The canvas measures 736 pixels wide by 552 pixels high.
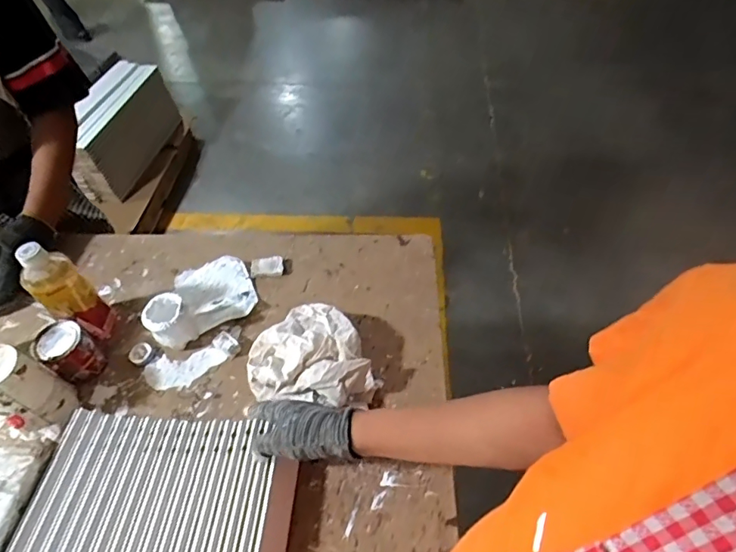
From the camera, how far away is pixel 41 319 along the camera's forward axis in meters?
0.789

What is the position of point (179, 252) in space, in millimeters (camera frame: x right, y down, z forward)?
(-344, -43, 880)

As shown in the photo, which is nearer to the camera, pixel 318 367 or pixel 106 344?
pixel 318 367

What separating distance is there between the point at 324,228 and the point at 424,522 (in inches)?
68.00

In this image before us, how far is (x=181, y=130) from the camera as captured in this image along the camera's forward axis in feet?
8.220

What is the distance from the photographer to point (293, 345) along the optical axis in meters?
0.671

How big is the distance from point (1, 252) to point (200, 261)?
0.301 meters

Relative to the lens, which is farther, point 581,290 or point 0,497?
point 581,290

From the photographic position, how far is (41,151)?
0.876 meters

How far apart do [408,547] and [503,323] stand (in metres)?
1.384

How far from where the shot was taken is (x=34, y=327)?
2.585ft

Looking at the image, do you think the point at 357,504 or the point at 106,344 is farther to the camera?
the point at 106,344

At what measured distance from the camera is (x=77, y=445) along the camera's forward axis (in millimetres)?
606

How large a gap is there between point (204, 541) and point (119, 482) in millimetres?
128

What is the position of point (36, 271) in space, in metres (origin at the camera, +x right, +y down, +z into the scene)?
(-0.431, -0.006, 0.626)

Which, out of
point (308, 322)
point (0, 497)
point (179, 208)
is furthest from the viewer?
point (179, 208)

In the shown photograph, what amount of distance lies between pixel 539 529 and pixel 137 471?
516 millimetres

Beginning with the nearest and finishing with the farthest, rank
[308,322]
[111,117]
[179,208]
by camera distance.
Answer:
[308,322], [111,117], [179,208]

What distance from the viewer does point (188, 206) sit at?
2.649 m

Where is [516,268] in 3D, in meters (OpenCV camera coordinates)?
(0.607, -0.032, 1.964)

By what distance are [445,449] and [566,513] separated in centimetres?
25.5

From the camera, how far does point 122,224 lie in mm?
2264

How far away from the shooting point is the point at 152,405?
0.672 m
